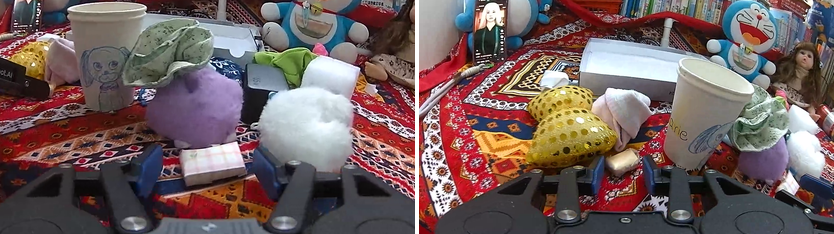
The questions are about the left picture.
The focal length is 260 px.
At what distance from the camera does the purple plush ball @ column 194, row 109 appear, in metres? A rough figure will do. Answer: About 0.19 metres.
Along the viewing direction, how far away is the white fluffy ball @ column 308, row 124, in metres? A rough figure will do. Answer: About 0.17 metres.
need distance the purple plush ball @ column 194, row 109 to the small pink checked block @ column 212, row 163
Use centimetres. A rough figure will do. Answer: About 5 centimetres.
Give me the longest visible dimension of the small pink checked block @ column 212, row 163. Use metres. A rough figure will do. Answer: About 0.04 metres.
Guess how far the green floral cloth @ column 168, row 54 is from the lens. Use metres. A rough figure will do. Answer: About 0.21 metres.
